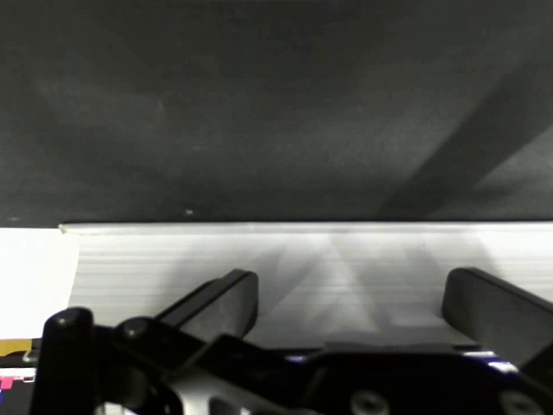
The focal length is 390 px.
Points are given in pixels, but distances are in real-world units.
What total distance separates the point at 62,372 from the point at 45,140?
58 mm

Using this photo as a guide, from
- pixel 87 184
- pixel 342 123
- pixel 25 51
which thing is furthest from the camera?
pixel 87 184

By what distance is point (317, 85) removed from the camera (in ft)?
0.28

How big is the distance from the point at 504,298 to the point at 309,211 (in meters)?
0.07

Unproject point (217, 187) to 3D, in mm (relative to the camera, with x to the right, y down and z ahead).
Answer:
(-20, -7, 130)

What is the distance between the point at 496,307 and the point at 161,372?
105mm

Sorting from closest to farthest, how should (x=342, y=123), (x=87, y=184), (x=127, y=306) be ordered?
(x=342, y=123), (x=87, y=184), (x=127, y=306)

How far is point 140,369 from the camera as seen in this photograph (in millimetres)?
88

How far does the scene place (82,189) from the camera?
12.7 centimetres

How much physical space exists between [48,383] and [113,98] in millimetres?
62

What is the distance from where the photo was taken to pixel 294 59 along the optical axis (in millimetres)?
79

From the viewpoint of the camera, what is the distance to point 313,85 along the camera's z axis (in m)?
0.09

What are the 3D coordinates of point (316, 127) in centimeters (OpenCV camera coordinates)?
(1.0, -2.0, 10.0)

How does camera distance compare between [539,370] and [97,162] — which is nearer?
[539,370]

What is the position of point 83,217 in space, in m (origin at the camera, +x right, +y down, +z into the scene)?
(-0.075, 0.004, 0.150)

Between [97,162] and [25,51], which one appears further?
[97,162]

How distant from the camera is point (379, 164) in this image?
0.12m

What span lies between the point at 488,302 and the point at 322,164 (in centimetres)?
7.2

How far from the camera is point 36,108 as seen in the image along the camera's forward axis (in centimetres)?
8.9

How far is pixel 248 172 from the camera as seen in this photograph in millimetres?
121

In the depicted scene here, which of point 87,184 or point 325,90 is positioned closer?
point 325,90

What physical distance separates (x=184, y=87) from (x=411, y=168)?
0.238ft

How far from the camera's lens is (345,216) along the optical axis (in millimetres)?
159
